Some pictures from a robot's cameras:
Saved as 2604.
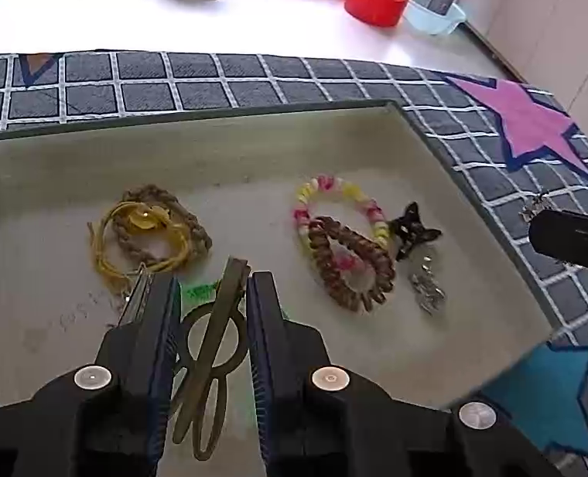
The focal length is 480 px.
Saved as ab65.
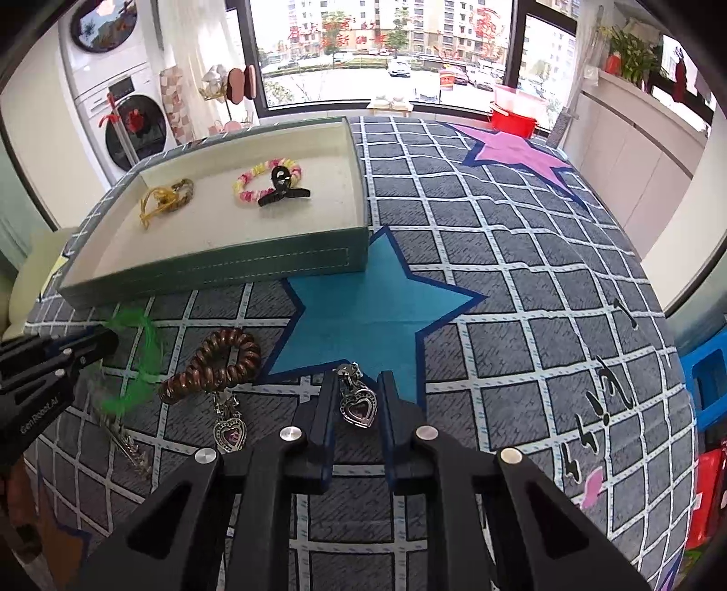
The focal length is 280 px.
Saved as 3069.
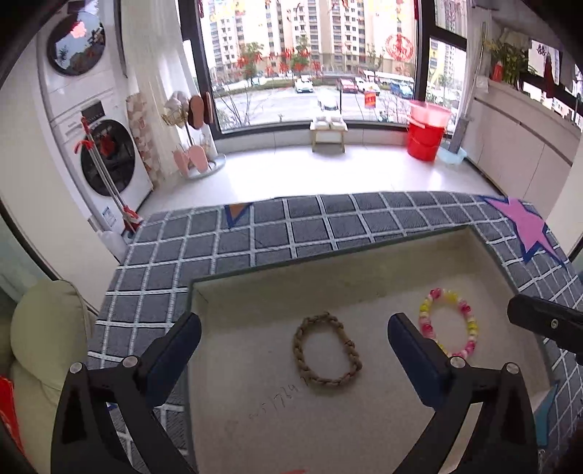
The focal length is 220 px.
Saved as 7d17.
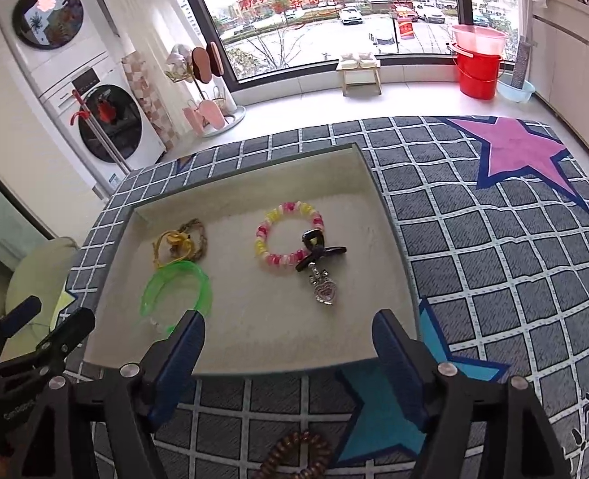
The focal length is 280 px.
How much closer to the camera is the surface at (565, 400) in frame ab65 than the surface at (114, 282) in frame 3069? 9.4 centimetres
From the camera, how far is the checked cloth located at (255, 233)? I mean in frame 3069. about 25.2 centimetres
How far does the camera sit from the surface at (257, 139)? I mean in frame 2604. about 30.7 centimetres
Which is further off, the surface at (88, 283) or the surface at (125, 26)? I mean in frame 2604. the surface at (125, 26)
